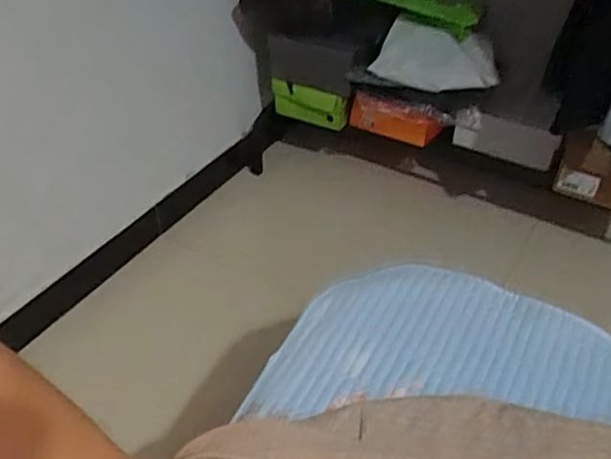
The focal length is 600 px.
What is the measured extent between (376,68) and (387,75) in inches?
1.09

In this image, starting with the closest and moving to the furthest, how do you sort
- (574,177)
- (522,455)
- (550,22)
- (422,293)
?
(522,455) < (422,293) < (550,22) < (574,177)

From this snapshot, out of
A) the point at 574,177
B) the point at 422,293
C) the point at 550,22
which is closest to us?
the point at 422,293

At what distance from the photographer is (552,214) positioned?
1.37 metres

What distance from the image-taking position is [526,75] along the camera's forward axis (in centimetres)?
115.1

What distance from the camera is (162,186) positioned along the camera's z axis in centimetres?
138.8

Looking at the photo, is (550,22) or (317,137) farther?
(317,137)

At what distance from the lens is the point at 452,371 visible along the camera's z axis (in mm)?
683

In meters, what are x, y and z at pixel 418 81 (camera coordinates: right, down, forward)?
(0.232, -0.303, 1.219)

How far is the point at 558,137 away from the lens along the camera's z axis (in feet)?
3.88

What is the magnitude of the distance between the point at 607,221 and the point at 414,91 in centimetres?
52.6

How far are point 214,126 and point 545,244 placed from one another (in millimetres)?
852

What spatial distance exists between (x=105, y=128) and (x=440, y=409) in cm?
106.2

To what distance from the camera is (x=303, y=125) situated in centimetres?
148.4

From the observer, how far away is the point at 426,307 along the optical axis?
736mm

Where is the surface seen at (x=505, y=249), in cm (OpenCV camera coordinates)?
(50.3, 5.0, 150.2)

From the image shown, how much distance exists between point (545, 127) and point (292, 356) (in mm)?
770

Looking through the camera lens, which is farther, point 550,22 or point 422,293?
point 550,22

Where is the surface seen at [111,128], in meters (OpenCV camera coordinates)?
(-0.448, -0.234, 1.378)

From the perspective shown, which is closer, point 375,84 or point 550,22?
point 550,22

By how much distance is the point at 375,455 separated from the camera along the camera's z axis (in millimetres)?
570

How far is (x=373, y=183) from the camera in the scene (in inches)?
62.71

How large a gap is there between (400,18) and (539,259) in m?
0.69
